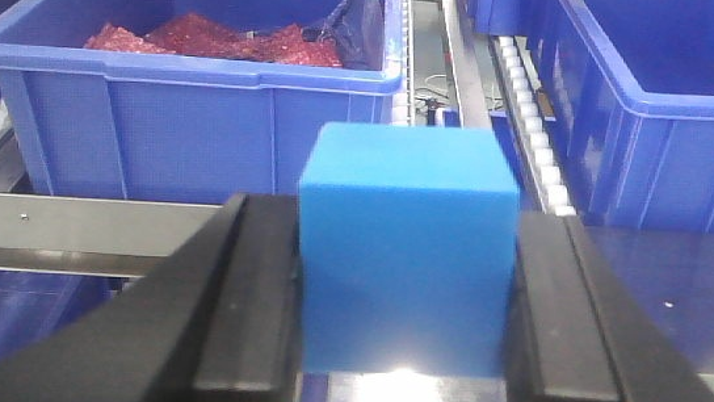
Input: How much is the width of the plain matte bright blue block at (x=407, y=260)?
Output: approx. 33 millimeters
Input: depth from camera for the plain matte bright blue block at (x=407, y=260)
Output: approx. 101 millimeters
